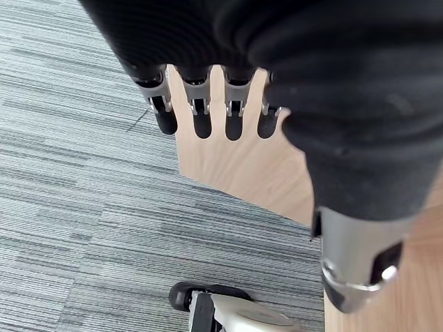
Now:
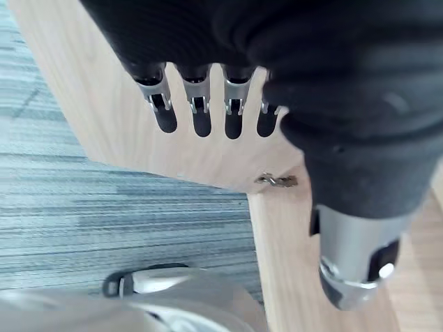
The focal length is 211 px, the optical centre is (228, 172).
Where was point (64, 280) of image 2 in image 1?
[141, 278]
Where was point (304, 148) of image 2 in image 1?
on the gripper
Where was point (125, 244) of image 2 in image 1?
[194, 257]
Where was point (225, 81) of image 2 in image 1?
on the gripper
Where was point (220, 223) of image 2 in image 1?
[287, 257]
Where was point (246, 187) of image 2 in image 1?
hidden
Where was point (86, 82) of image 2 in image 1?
hidden
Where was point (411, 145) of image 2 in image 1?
on the gripper
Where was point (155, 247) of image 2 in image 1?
[221, 267]
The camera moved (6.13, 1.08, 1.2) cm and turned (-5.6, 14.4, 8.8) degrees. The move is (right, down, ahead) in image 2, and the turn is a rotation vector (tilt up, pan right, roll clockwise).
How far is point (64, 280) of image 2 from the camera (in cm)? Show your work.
Same point in image 1: (141, 278)
Lens distortion: small
Without the rotation = (141, 278) rotated by (5.6, -14.4, -8.8) degrees = (96, 283)
Shift in x = 96 − 64 = 32 px
Pixels from centre = 96 − 228 = -132 px
Depth = (focal length × move right − pixels from centre × move ahead) ÷ shift = (211 × 6.13 − (-132) × 1.2) ÷ 32 = (1293.43 − (-158.4)) ÷ 32 = 1451.83 ÷ 32 = 45.4 cm
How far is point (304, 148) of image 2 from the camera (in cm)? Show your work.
Same point in image 1: it moves with the camera, so can't triangulate
Depth ≈ 5.5 cm
